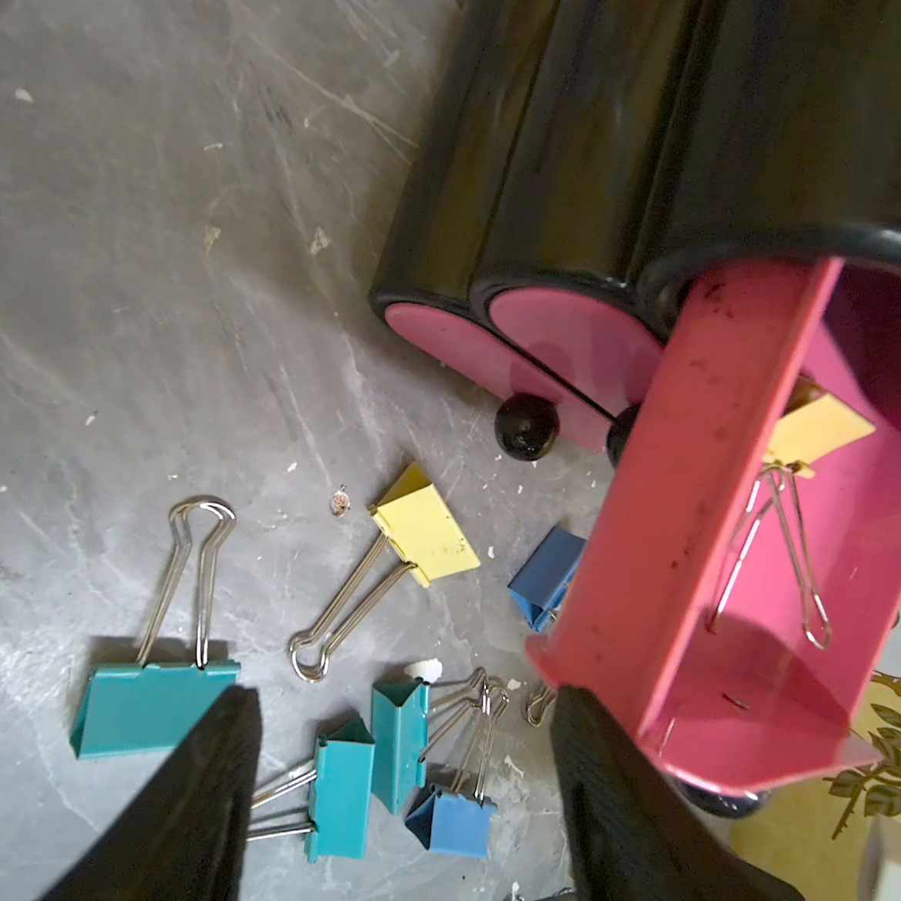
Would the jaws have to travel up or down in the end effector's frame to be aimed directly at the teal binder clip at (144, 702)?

down

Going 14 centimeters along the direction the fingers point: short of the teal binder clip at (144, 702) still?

no

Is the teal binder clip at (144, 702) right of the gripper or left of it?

left

